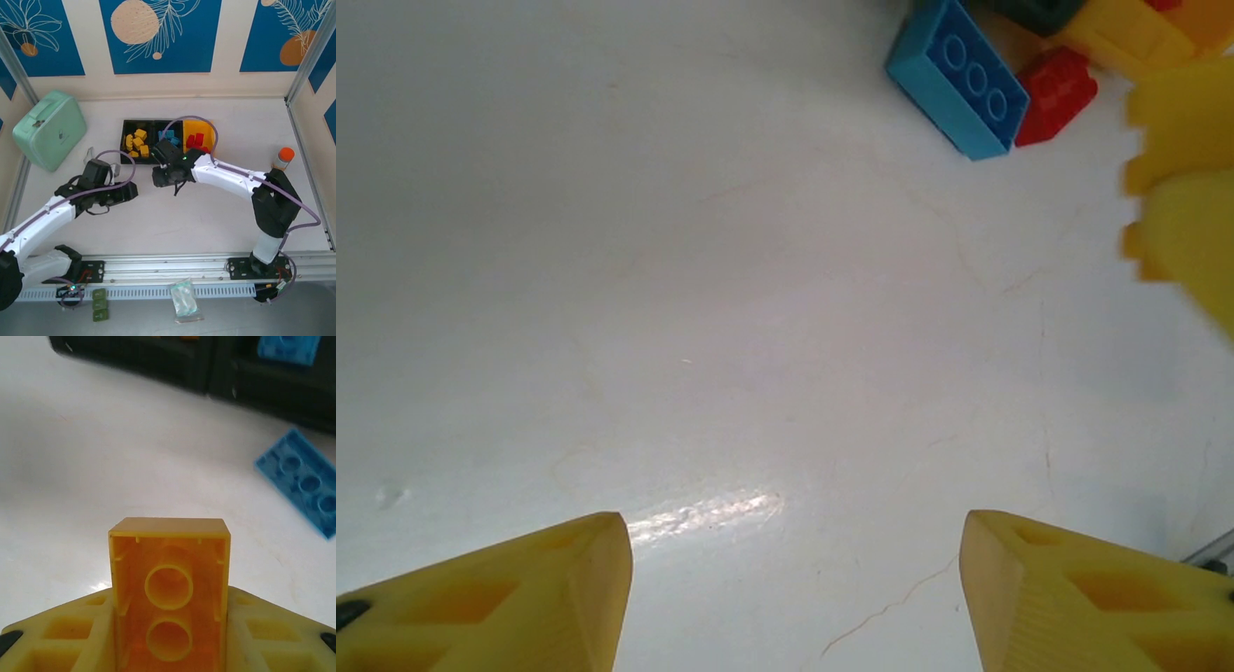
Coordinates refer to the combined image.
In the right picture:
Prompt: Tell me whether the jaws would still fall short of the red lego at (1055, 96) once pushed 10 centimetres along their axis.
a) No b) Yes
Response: b

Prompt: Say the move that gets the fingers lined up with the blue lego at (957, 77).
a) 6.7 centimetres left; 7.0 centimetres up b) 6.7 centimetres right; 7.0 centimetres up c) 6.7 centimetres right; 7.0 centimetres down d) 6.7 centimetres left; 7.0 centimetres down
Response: b

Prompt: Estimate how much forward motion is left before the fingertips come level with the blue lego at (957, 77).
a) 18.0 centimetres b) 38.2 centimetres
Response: a

